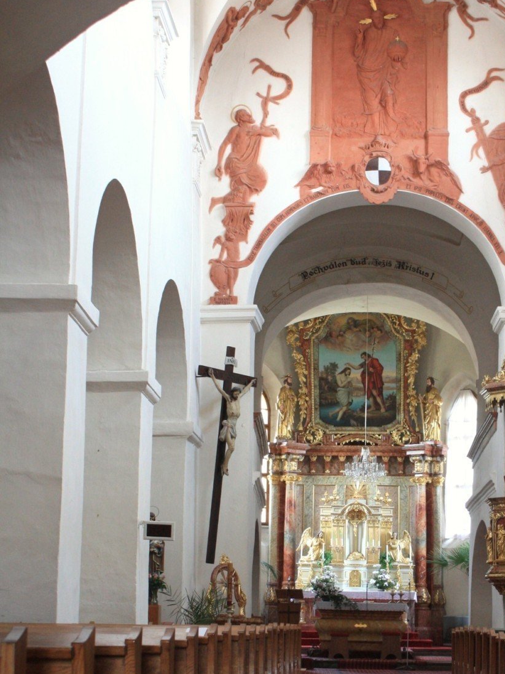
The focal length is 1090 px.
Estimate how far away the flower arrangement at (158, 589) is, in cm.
1125.8
